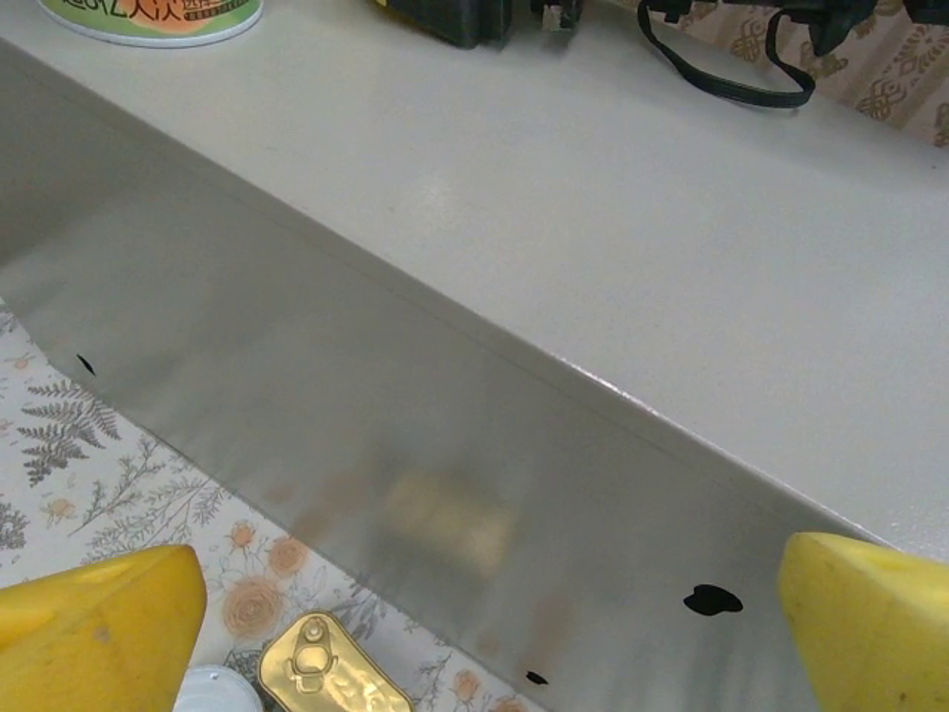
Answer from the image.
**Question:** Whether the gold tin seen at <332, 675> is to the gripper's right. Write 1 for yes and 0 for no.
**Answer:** 0

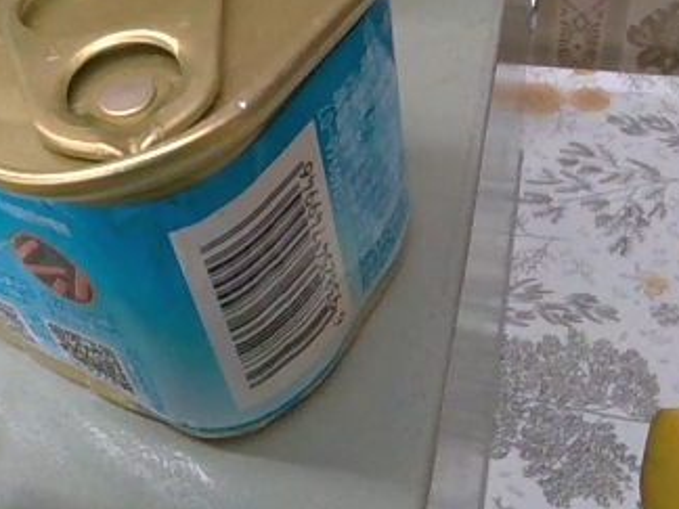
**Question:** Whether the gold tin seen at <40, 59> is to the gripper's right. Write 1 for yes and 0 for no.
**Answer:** 0

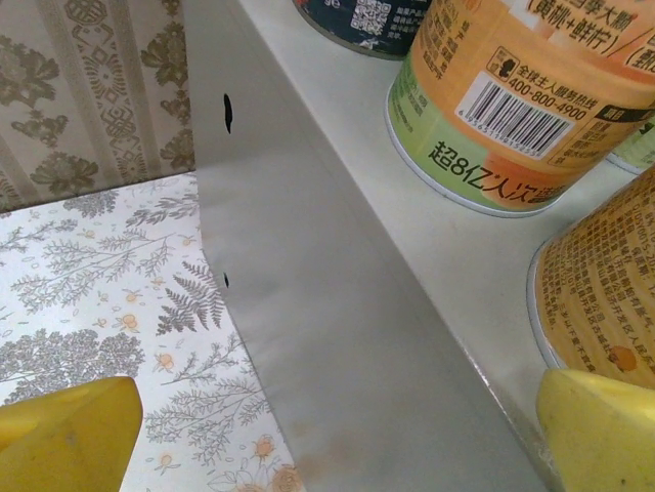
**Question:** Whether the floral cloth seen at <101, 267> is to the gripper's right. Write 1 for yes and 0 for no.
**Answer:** 0

